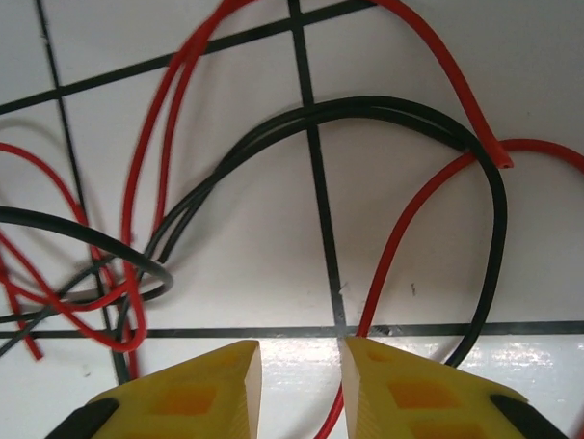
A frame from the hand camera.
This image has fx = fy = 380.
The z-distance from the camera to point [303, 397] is 5 in.
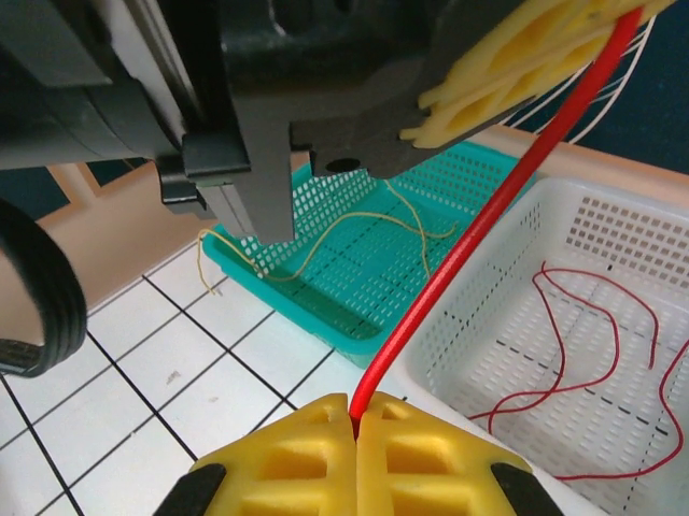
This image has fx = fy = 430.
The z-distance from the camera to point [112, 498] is 16 in.
